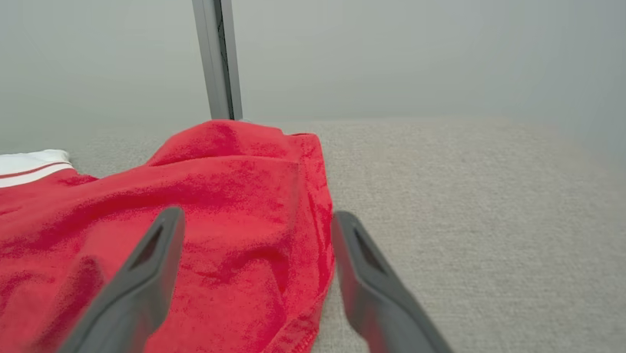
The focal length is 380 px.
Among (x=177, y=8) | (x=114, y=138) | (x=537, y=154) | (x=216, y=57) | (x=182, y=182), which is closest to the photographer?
(x=182, y=182)

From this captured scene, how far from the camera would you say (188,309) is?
0.166m

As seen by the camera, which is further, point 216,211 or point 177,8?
point 177,8

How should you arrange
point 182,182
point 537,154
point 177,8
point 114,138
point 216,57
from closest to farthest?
point 182,182
point 537,154
point 114,138
point 177,8
point 216,57

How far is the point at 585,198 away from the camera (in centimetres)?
30.9

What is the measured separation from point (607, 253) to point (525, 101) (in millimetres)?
551

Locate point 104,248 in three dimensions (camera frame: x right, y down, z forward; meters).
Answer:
(-0.103, 0.035, 0.171)

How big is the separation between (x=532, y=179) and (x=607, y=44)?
0.522m

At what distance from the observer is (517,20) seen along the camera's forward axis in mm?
667

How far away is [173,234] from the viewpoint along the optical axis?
0.292 feet

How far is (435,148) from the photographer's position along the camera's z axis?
37.8 centimetres

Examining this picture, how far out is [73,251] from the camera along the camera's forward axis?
0.635ft

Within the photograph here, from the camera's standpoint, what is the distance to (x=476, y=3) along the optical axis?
65.1cm

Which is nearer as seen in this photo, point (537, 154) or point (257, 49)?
point (537, 154)

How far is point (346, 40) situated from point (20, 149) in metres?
0.525

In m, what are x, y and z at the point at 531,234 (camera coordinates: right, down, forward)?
(0.146, 0.039, 0.270)

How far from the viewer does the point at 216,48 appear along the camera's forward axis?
2.211 feet

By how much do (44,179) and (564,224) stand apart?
15.61 inches

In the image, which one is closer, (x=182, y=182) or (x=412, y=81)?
(x=182, y=182)

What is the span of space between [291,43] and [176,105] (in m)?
0.252

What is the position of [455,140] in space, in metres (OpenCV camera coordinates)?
(0.140, -0.036, 0.396)

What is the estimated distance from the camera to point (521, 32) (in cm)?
67.7

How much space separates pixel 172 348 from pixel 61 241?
0.103 meters
